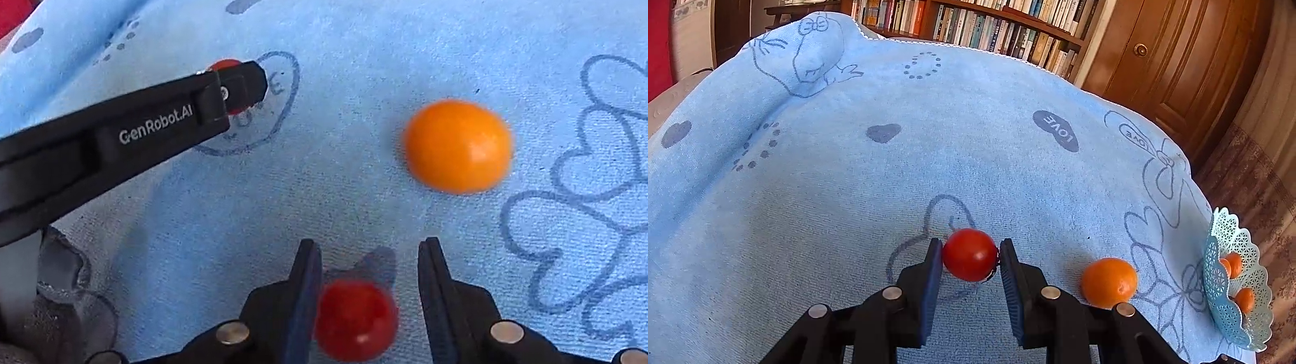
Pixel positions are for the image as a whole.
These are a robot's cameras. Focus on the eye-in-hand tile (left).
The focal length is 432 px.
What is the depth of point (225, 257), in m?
0.17
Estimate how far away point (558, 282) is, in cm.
13.7
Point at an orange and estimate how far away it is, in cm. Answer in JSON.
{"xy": [458, 145], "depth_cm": 15.6}
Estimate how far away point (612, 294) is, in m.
0.13
